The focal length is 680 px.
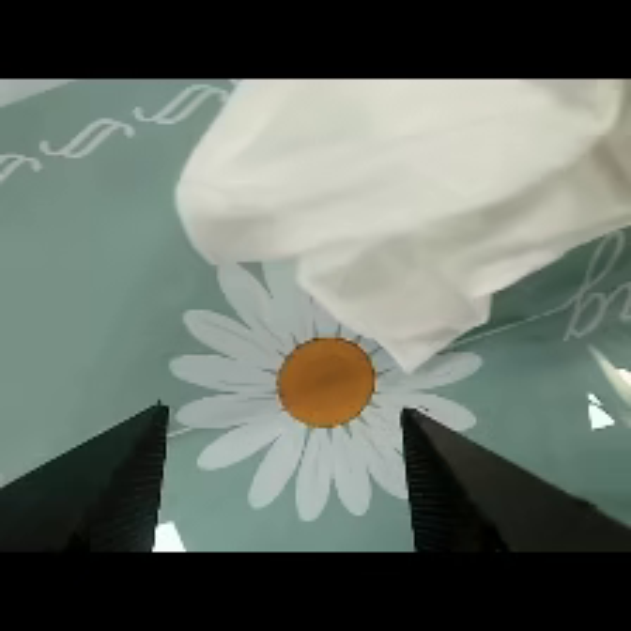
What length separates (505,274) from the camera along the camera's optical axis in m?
0.257

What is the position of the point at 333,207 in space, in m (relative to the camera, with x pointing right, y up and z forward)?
(0.015, 0.043, 0.244)

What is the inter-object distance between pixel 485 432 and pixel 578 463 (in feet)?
0.147

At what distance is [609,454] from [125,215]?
21.9cm

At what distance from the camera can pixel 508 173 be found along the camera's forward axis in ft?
0.805

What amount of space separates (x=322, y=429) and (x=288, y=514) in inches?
1.59

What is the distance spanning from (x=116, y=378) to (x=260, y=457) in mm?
65

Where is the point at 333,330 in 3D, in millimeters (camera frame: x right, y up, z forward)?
(15, -2, 258)

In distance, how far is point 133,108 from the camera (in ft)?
0.754

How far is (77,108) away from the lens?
8.99 inches

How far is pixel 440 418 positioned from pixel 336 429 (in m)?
0.043

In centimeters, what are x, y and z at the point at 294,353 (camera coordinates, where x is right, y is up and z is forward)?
(0.0, -1.0, 26.0)

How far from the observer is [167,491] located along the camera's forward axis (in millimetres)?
271

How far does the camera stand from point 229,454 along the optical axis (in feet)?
0.885

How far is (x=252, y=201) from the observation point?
0.241 m

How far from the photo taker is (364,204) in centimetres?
24.4

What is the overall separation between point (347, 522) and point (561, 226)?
0.146 m

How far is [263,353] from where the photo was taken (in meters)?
0.259
